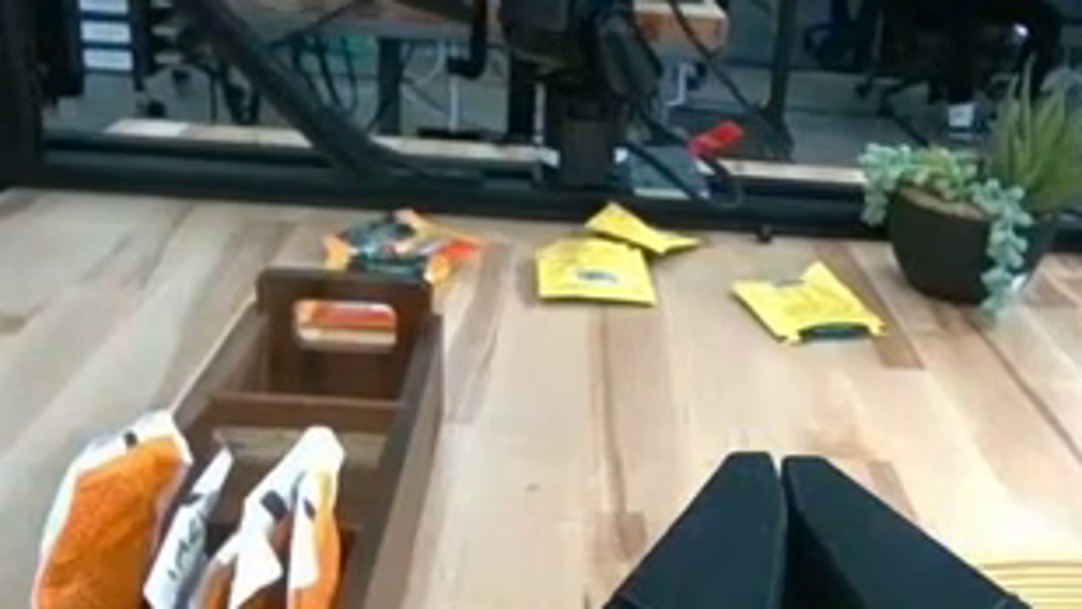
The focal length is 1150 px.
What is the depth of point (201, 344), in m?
0.540
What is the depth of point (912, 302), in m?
0.667
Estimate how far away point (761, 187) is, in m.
0.807
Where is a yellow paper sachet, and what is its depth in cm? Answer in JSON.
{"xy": [593, 271], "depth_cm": 65.5}
